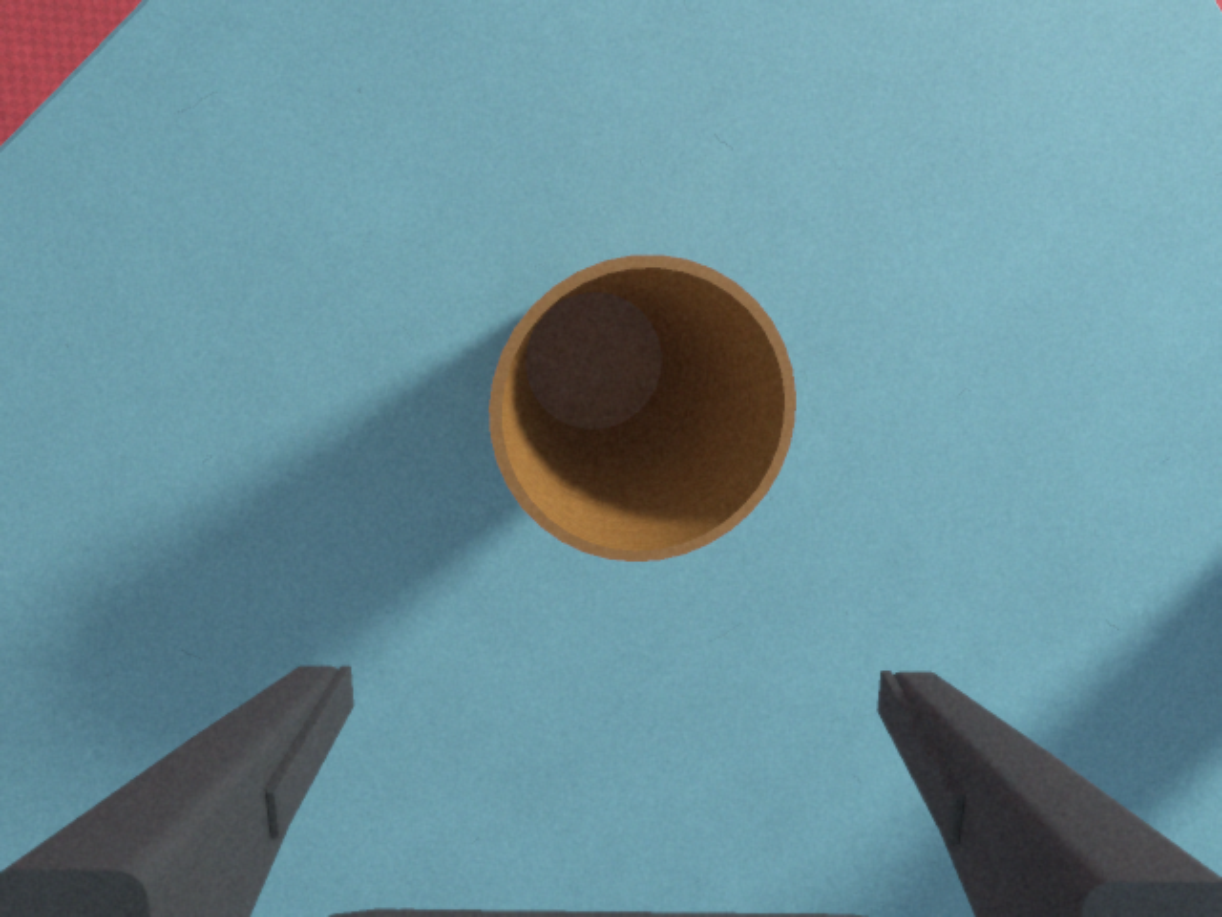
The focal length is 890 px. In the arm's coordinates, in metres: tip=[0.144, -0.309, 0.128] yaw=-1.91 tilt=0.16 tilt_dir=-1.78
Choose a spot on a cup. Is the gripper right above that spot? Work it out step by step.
Cup: at (642, 407)
Spot straight below the gripper: (550, 487)
Gap right in the picture ≈ 0.040 m
Gap up in the picture ≈ 0.008 m
Picture right, in the arm's axes = (cos(yaw), sin(yaw)) = (cos(-1.91), sin(-1.91)) = (-0.333, -0.943)
Picture up, in the arm's axes = (-sin(yaw), cos(yaw)) = (0.943, -0.333)
Move = gap right · picture right + gap up · picture up = 0.040 · (-0.333, -0.943) + 0.008 · (0.943, -0.333) = (-0.006, -0.040) m
New position = tip + move = (0.144, -0.309) + (-0.006, -0.040) = (0.138, -0.349) m
Length of the move = √((-0.006)² + (-0.040)²) = 0.040 m
Lined up (within 0.02 m)? 0.040 ≥ 0.02, so no
